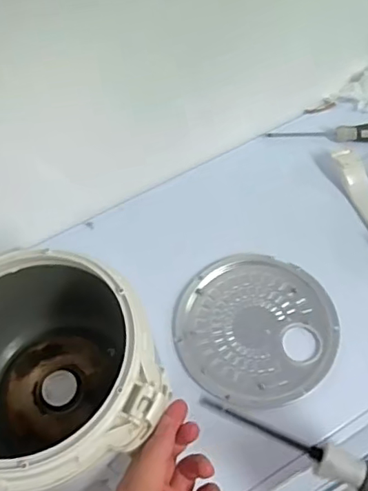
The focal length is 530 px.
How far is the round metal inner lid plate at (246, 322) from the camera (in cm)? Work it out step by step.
Edge pixels: (172, 331), (340, 331)
Real span ≈ 19.6 cm
Span in pixels = 340 - 172 = 168 px
Depth = focal length * real span / span in pixels = 530 * 19.6 / 168 = 61.8 cm
